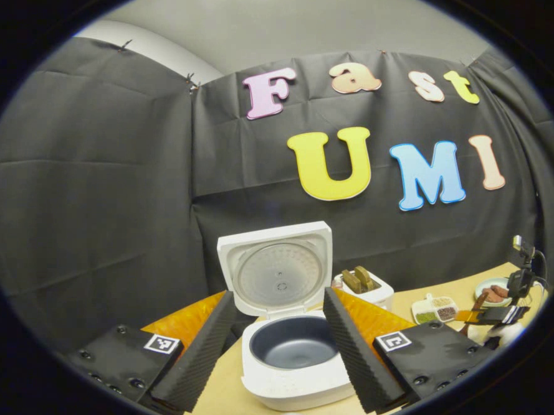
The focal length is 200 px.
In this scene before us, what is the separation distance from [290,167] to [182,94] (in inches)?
35.47

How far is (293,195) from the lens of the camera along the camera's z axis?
0.845 metres

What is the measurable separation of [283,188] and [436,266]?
831 millimetres

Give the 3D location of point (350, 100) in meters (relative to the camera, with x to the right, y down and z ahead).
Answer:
(0.344, -0.568, 0.759)

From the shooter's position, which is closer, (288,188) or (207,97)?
(288,188)

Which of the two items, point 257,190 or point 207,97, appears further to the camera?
point 207,97

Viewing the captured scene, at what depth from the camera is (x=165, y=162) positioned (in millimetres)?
832

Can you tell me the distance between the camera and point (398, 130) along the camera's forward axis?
696mm

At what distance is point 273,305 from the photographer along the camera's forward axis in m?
0.468

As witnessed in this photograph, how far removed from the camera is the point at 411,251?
69.8cm

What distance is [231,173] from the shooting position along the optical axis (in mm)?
925

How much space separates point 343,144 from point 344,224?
0.385 metres

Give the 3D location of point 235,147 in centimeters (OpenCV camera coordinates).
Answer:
(-20.2, -33.4, 92.4)

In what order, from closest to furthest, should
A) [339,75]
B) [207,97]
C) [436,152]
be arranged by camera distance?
[436,152], [339,75], [207,97]

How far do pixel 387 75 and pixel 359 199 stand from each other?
0.768 m

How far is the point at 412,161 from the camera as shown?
680 millimetres

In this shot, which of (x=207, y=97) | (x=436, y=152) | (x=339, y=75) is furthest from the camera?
(x=207, y=97)

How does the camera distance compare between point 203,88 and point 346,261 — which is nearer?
point 346,261

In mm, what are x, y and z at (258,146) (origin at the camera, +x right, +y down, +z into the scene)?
(-88, -326, 892)

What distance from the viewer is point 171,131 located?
2.869ft

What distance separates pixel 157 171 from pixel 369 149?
0.946 m

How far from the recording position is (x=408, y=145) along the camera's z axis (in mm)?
680

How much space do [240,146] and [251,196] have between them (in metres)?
0.288
